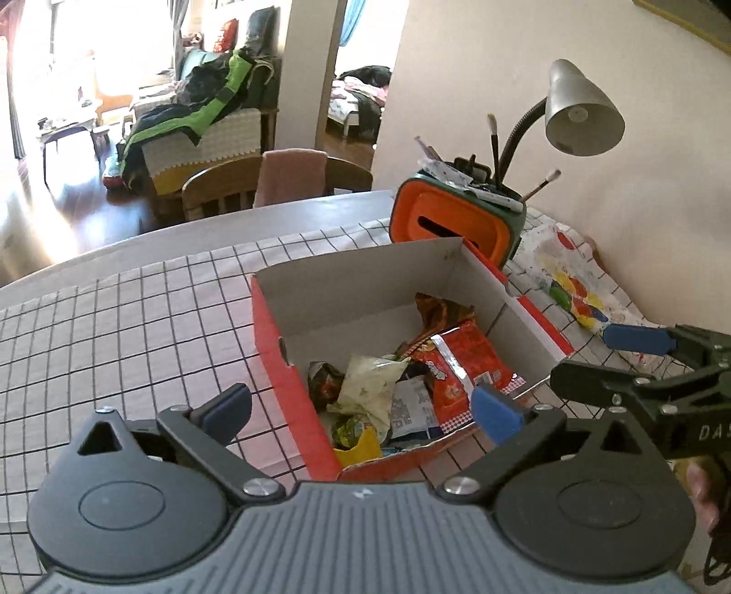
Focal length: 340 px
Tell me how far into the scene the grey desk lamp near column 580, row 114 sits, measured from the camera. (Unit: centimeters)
~40.8 centimeters

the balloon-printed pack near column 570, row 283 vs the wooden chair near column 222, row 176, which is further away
The wooden chair

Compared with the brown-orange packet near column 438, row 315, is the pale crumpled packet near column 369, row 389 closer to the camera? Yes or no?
Yes

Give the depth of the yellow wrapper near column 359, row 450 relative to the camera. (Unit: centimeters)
~27.2 centimeters

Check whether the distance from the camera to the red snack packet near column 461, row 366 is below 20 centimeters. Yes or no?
No

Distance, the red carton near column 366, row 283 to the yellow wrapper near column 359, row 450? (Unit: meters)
~0.203 meters

